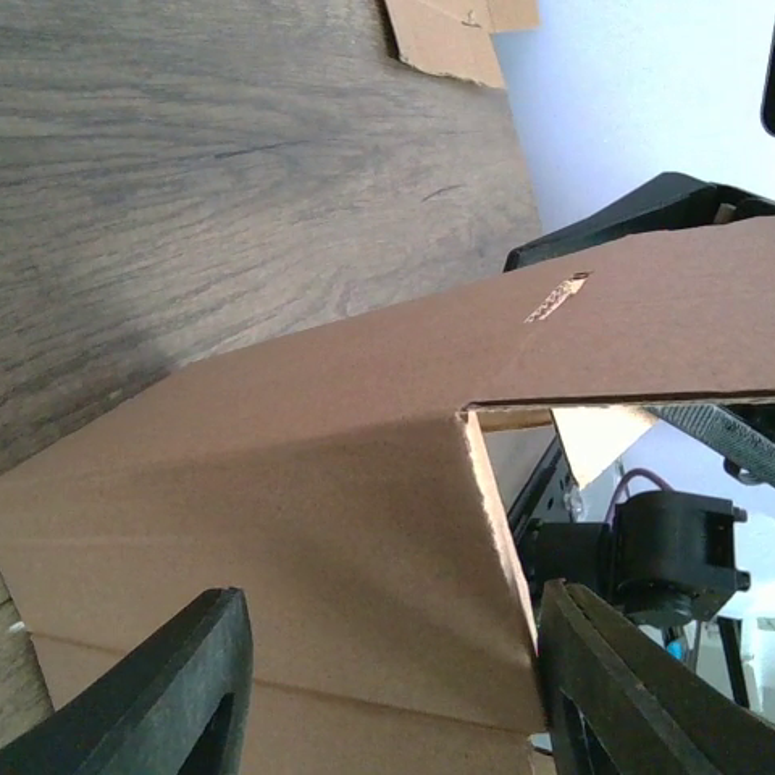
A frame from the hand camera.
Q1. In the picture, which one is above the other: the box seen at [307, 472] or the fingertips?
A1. the box seen at [307, 472]

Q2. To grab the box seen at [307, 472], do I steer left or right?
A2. left

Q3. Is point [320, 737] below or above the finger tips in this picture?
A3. below

